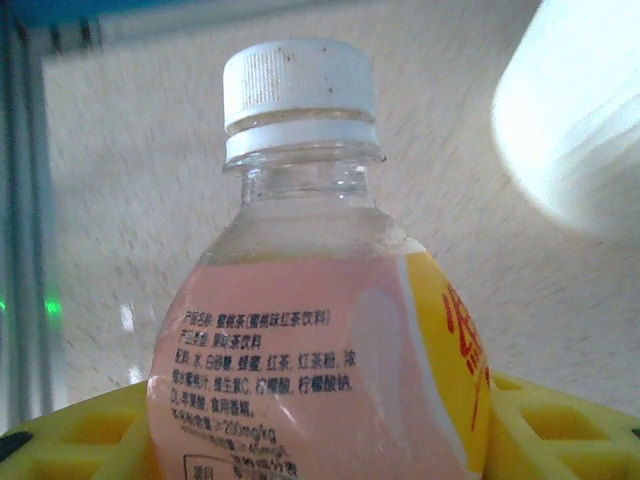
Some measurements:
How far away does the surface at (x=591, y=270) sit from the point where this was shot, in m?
0.311 metres or so.
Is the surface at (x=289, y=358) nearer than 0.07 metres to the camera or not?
Yes.
